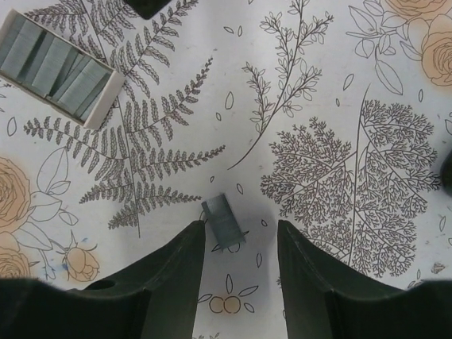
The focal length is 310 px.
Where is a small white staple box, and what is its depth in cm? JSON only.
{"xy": [108, 86], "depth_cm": 14.1}
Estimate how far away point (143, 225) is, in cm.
15.9
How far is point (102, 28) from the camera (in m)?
0.15
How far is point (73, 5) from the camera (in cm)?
14.9
